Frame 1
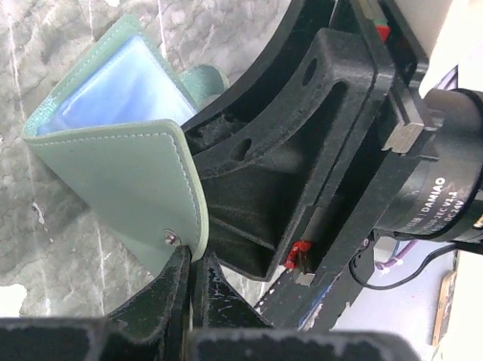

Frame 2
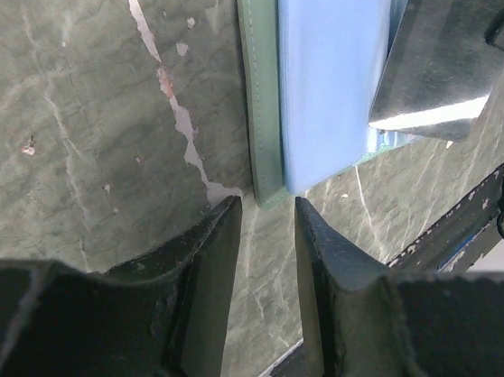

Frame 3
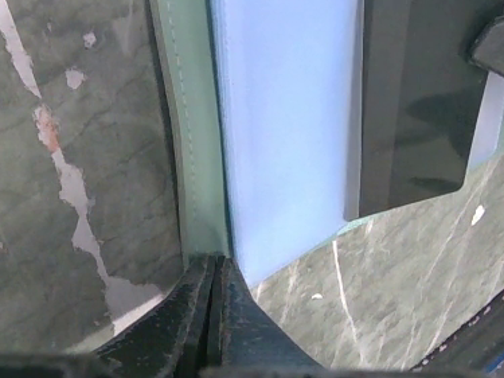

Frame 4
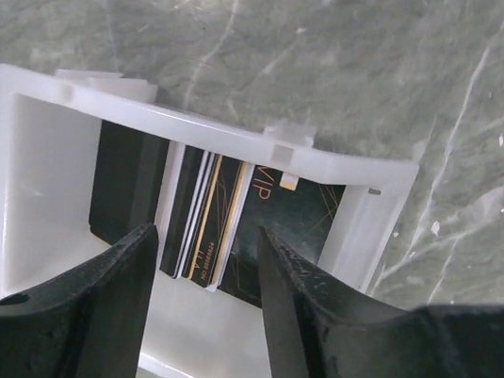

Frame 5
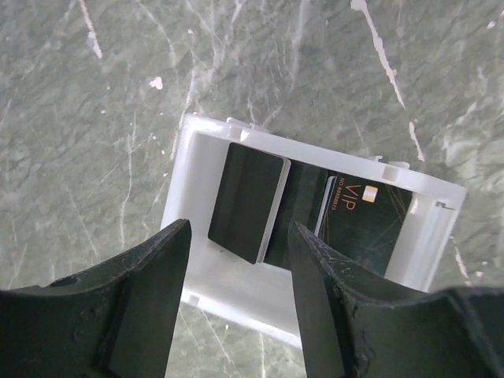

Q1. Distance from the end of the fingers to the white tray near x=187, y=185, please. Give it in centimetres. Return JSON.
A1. {"answer_cm": 6.5}

